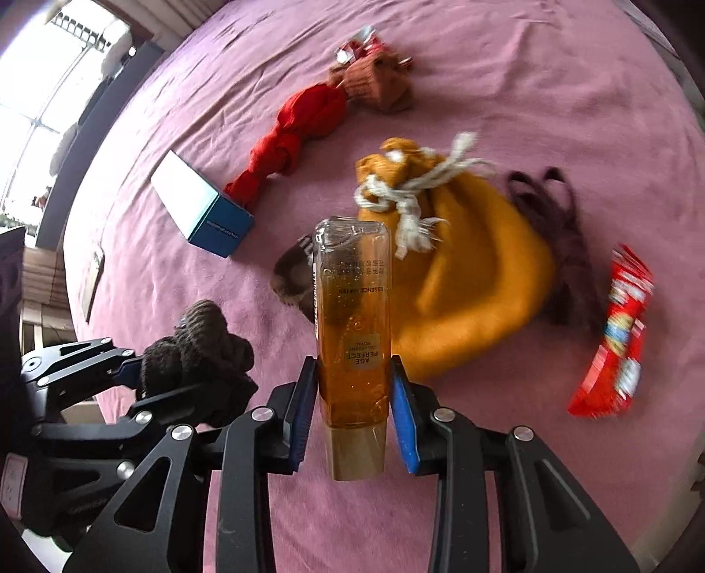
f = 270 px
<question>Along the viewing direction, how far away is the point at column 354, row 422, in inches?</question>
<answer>4.1 in</answer>
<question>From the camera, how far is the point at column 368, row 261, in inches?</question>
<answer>3.9 in</answer>
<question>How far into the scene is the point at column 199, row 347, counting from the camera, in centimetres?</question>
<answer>10.8 cm</answer>
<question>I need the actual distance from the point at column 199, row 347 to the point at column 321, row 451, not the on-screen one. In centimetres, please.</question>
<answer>10.9 cm</answer>
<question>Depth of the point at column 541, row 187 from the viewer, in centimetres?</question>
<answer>11.7 cm</answer>
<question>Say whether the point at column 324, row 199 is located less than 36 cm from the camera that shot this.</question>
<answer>yes</answer>
